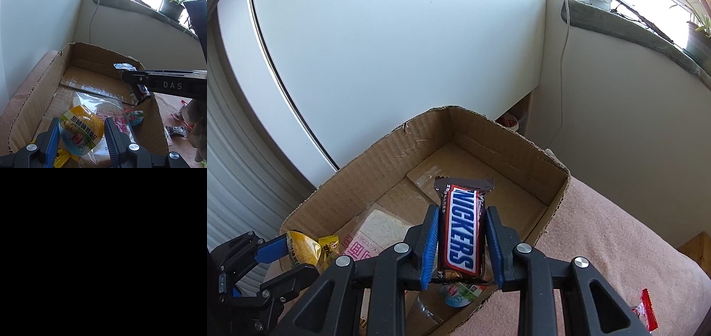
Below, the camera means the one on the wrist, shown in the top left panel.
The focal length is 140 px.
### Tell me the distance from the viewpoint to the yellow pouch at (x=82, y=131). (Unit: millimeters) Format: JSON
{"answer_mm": 101}

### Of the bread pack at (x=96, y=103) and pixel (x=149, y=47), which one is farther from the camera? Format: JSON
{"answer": "pixel (x=149, y=47)"}

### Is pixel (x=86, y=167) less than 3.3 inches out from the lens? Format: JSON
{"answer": false}

